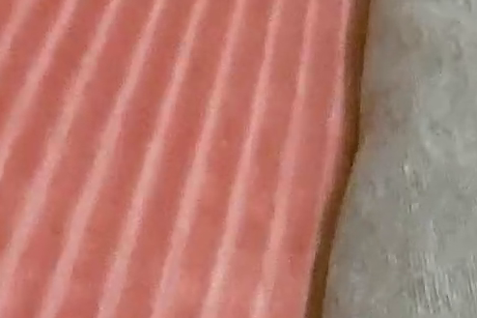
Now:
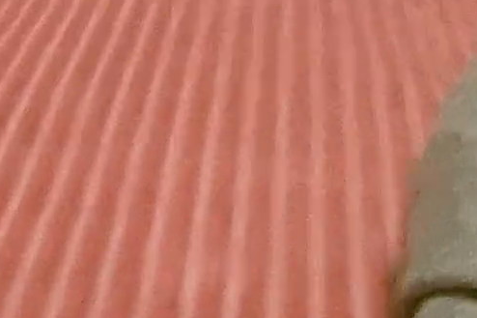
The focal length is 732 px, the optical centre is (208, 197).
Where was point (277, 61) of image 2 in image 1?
out of view
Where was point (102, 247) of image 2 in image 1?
out of view
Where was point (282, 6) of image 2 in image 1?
out of view
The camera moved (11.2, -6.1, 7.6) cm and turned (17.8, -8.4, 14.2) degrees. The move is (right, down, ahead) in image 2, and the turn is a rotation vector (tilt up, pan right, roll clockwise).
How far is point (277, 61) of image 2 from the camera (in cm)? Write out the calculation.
Same point in image 1: out of view, so can't triangulate
Estimated depth ~ 32.0 cm
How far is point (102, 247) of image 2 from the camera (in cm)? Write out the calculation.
Same point in image 1: out of view, so can't triangulate
Estimated depth ~ 23.1 cm
